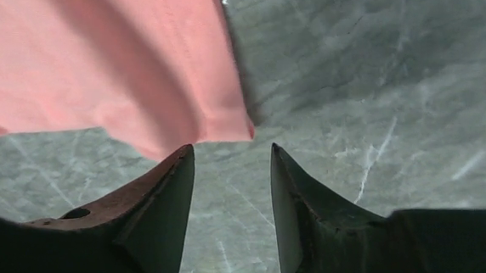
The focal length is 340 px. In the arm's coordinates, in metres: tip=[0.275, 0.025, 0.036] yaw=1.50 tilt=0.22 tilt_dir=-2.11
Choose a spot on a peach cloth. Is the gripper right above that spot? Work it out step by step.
Peach cloth: pixel (95, 23)
Spot straight below the gripper: (240, 121)
Gap right in the picture ≈ -0.057 m
Gap up in the picture ≈ 0.051 m
Picture right, in the arm's axes = (cos(yaw), sin(yaw)) = (cos(1.50), sin(1.50)) = (0.071, 0.997)
Picture up, in the arm's axes = (-sin(yaw), cos(yaw)) = (-0.997, 0.071)
Move = gap right × picture right + gap up × picture up = -0.057 × (0.071, 0.997) + 0.051 × (-0.997, 0.071) = (-0.055, -0.053) m
Goal = tip + move = (0.275, 0.025) + (-0.055, -0.053) = (0.220, -0.028) m
Length of the move = √((-0.055)² + (-0.053)²) = 0.076 m
Lined up (within 0.02 m)? 0.076 ≥ 0.02, so no
